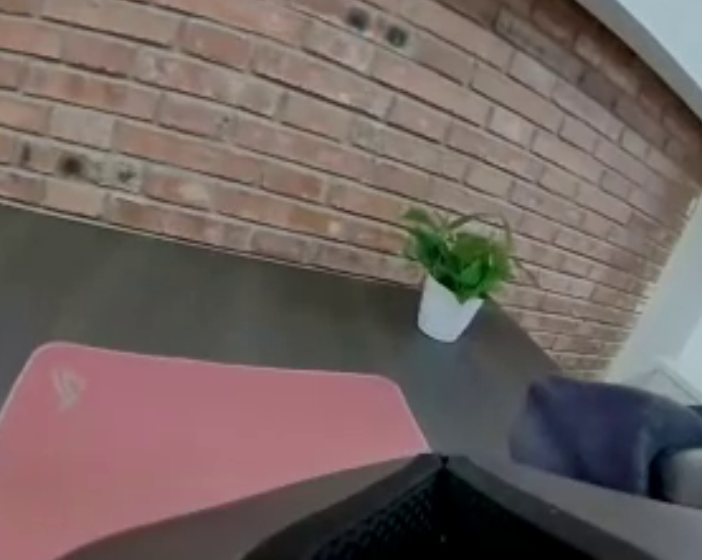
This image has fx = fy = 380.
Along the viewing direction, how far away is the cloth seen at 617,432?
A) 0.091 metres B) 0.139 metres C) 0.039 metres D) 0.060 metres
B
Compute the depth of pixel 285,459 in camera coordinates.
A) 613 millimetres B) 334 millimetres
B
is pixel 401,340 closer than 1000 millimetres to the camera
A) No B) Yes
B
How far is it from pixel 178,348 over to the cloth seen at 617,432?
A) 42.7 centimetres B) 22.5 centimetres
A
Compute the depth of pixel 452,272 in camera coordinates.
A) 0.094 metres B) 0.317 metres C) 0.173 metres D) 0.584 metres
D
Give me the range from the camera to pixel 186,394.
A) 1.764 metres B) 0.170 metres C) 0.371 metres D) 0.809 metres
C
